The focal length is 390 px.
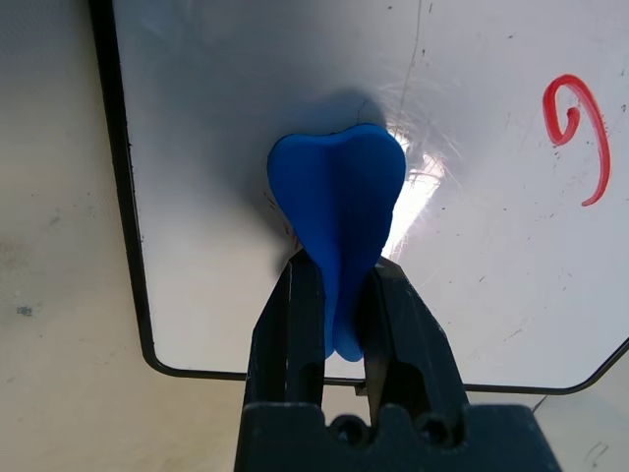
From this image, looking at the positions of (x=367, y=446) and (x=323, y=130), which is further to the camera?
(x=323, y=130)

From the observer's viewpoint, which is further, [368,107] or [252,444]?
[368,107]

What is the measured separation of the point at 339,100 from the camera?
111 mm

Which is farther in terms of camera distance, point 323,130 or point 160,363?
point 160,363

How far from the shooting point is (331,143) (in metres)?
0.10

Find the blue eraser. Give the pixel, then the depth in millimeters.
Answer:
(339,203), 104 millimeters

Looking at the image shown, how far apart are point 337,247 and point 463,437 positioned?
0.06 m

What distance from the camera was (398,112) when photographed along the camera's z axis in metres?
0.11

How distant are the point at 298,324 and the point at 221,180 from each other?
58 millimetres

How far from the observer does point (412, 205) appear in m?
0.13

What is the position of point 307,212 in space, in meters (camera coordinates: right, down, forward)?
(0.000, -0.006, 0.105)

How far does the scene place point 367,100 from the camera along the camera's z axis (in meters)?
0.11

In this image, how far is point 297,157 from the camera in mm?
100

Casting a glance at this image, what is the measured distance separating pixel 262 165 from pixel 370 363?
6.7 centimetres

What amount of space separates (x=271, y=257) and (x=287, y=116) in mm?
52

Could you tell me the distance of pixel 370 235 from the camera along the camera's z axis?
0.11m

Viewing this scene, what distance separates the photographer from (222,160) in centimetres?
11.9

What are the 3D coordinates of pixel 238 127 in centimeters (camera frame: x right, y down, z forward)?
(-2.1, -3.2, 11.4)
